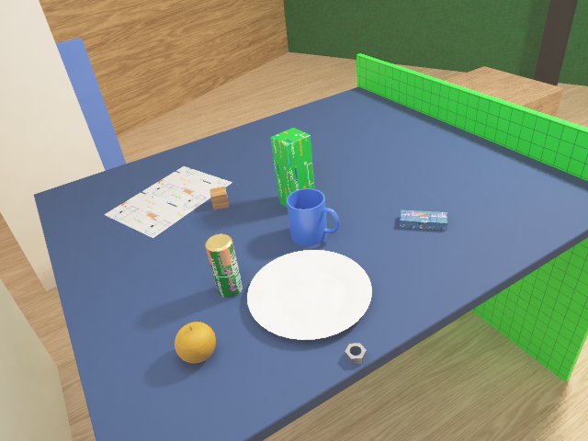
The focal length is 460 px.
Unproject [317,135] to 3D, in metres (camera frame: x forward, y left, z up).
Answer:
(1.533, -0.078, 0.282)

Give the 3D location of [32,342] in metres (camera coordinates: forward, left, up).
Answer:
(1.536, 0.870, -0.405)

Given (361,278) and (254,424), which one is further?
(361,278)

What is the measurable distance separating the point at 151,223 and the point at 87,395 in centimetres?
50.4

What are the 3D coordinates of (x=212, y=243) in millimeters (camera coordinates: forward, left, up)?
(897, 158, -44)

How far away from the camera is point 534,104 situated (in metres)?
2.121

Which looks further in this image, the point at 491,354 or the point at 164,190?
the point at 491,354

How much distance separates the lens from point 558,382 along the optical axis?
1.496 meters

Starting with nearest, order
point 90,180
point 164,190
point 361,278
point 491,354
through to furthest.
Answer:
point 361,278 < point 164,190 < point 90,180 < point 491,354

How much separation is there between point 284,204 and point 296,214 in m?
0.189

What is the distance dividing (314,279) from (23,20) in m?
1.414

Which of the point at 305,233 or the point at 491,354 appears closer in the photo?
the point at 305,233

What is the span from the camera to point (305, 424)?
1467mm

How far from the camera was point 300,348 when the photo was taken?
83.8 cm

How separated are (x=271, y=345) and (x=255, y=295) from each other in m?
0.124

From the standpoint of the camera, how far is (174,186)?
1352 millimetres

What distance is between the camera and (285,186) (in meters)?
1.165

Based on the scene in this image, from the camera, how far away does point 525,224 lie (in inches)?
41.63

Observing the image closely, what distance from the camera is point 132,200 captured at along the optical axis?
4.304 ft

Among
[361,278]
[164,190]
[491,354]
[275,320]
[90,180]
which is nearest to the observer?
[275,320]

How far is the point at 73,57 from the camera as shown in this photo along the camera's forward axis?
2186 millimetres

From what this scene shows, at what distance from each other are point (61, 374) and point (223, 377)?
1217mm

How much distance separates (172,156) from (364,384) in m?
0.995
